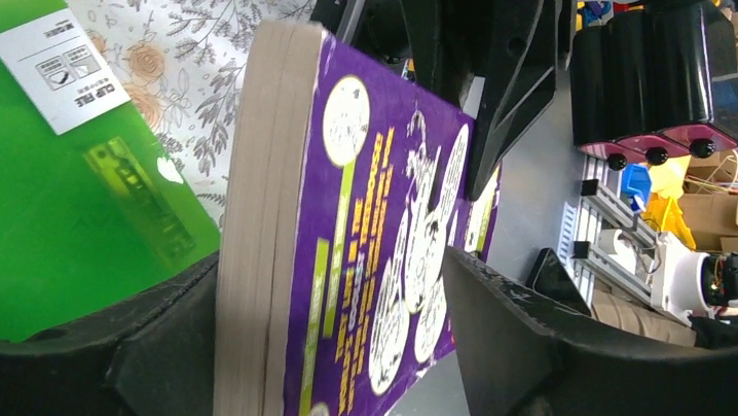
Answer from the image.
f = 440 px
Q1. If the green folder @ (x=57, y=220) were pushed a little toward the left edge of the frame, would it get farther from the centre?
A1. Yes.

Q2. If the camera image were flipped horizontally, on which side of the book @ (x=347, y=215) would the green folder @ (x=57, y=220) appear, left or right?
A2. Right.

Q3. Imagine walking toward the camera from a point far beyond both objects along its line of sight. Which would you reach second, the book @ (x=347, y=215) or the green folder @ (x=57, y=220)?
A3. The book.

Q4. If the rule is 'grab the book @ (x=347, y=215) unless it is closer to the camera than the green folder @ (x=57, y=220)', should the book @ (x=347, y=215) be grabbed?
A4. No.

